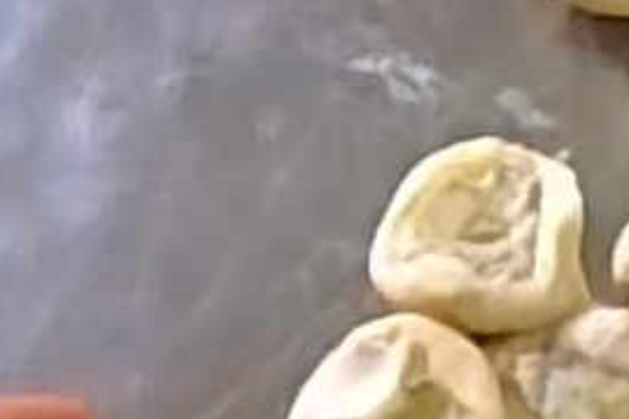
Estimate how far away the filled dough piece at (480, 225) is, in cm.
43.3
